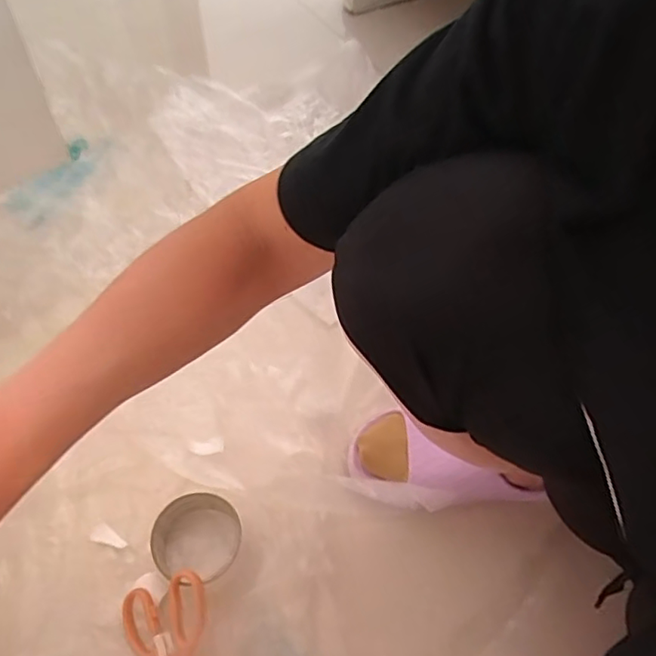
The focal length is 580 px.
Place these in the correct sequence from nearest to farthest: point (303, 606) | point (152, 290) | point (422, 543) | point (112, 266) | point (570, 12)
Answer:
point (570, 12) → point (152, 290) → point (303, 606) → point (422, 543) → point (112, 266)

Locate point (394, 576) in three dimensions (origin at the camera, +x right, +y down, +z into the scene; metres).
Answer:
(0.058, 0.220, 0.525)

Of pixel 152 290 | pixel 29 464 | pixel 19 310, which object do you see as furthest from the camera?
pixel 19 310

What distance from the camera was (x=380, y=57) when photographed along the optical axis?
1.057m

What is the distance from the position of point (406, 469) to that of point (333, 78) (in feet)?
2.203

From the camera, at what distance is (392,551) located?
0.535 m

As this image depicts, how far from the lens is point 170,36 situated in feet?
3.804

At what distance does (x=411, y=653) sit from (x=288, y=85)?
29.56 inches

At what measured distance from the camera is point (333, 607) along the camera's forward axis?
49.9 cm

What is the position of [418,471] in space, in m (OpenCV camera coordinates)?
(0.081, 0.129, 0.532)

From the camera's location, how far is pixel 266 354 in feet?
2.017

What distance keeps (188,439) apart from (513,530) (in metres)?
0.316

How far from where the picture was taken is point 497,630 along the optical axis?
502mm

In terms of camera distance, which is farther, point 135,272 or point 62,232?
point 62,232

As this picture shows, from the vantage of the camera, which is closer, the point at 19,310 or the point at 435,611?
the point at 435,611

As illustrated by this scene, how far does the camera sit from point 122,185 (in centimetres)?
72.9

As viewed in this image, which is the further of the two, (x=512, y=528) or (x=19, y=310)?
(x=19, y=310)

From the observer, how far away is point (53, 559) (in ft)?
1.643

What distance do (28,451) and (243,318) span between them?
0.153 meters

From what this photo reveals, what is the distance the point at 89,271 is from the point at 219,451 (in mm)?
292

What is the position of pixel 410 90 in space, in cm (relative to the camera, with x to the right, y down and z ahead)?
(3.9, -11.4, 27.4)

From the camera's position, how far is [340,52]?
3.005 feet

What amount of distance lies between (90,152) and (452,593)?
27.33 inches
